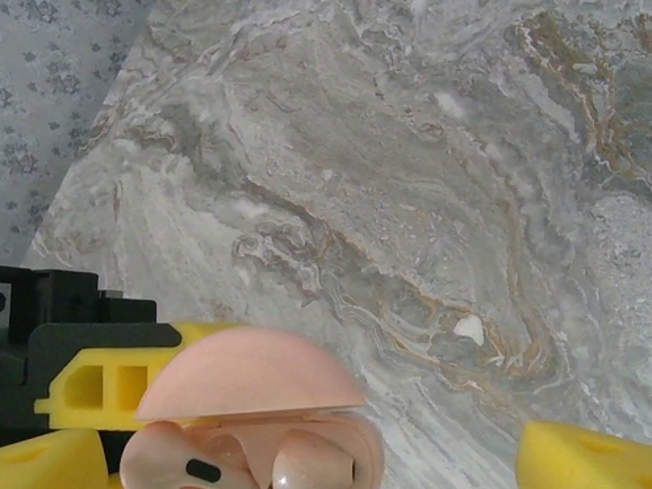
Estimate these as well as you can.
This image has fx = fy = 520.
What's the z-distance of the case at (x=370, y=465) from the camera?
about 102 millimeters
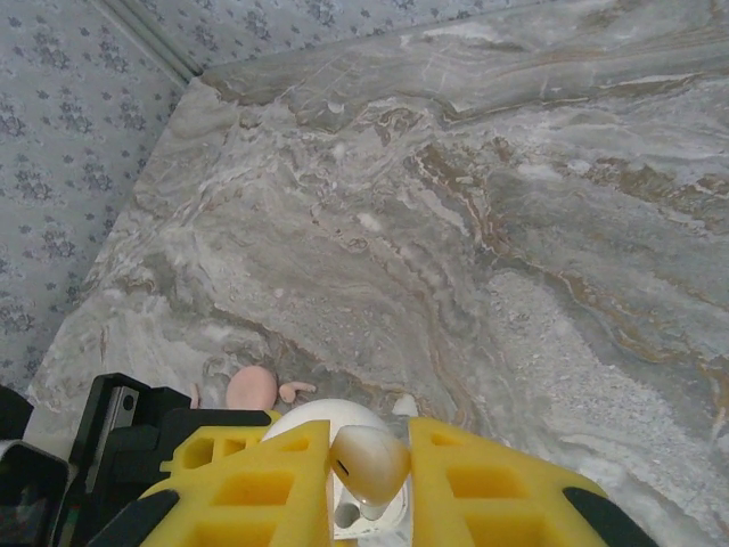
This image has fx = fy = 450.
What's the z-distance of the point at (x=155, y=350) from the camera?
about 495 millimeters
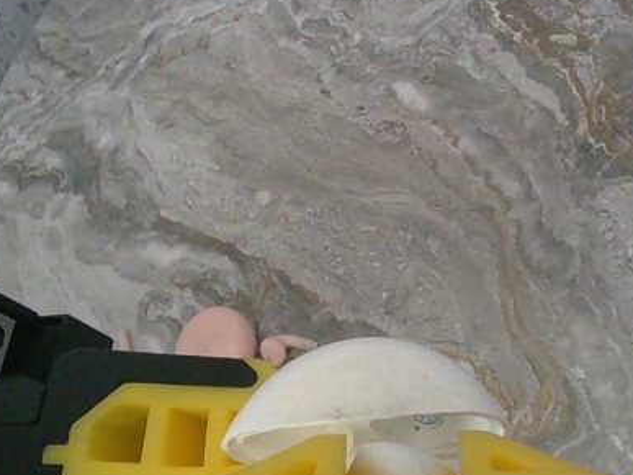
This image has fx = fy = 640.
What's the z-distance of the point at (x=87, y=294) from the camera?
about 467 millimeters
